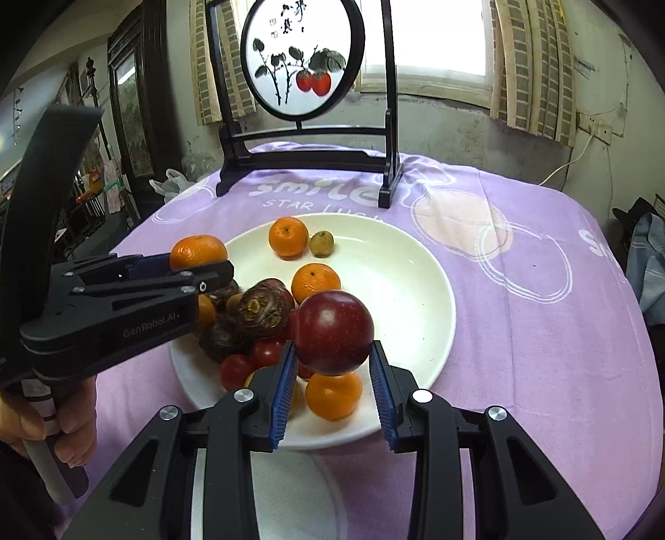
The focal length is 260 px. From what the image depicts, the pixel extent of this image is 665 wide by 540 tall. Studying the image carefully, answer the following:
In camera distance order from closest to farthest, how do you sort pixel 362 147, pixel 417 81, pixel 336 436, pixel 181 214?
pixel 336 436
pixel 181 214
pixel 417 81
pixel 362 147

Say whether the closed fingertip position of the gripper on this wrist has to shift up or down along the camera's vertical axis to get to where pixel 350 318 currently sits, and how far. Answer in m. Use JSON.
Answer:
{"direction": "up", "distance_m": 0.022}

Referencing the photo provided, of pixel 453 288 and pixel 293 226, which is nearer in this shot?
pixel 453 288

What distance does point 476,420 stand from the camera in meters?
0.067

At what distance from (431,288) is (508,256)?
0.141 meters

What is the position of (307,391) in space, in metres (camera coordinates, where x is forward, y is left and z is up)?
(0.155, 0.017, -0.070)

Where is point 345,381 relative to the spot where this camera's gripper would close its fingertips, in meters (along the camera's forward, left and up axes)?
(0.022, -0.006, -0.024)

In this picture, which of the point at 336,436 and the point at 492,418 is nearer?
the point at 492,418

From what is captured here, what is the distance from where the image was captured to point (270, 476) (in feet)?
0.455

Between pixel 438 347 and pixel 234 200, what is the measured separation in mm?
416

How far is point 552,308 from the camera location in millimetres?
202

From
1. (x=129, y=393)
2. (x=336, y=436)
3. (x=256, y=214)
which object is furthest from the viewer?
(x=256, y=214)

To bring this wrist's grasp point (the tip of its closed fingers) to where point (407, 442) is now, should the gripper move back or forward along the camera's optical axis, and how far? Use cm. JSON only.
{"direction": "back", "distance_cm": 6.7}

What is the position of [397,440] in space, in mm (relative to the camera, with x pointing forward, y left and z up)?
(62, -18, -45)

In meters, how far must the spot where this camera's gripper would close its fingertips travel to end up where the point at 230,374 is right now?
0.088

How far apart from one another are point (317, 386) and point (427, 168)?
0.463 metres

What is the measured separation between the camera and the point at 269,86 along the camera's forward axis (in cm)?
37.5

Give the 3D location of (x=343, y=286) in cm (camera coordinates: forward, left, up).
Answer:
(25.4, -1.0, -0.3)

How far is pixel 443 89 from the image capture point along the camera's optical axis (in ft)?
2.222

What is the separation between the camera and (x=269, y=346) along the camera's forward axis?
0.590 feet

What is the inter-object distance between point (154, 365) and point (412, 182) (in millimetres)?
473

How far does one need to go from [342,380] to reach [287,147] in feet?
2.015

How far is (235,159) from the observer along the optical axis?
48.8 centimetres

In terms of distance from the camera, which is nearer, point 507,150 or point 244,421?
point 244,421

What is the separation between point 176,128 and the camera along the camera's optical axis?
3.760 ft

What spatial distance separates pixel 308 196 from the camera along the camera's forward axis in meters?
0.401

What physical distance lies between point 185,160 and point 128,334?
5.449ft
